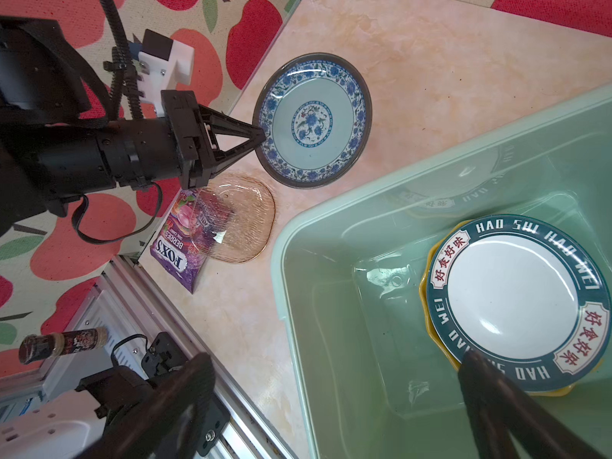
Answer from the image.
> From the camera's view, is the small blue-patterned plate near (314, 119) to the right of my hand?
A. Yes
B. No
B
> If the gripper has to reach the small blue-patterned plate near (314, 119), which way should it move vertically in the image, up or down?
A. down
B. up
B
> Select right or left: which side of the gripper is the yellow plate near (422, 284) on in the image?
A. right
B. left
A
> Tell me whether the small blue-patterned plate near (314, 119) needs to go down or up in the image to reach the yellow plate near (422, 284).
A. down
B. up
A
